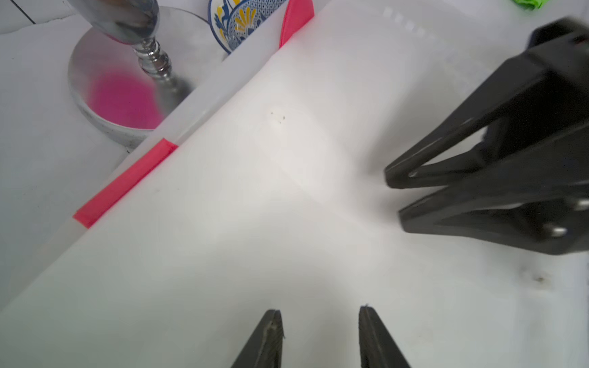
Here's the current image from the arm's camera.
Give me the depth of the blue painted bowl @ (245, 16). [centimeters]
I'd estimate 24 centimeters.

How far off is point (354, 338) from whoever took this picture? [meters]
Its depth is about 0.12 meters.

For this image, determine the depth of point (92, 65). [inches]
Approximately 9 inches.

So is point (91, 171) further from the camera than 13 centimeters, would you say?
Yes.

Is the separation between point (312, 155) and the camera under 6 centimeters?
No.

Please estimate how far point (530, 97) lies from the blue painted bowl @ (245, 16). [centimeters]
Around 24 centimeters.

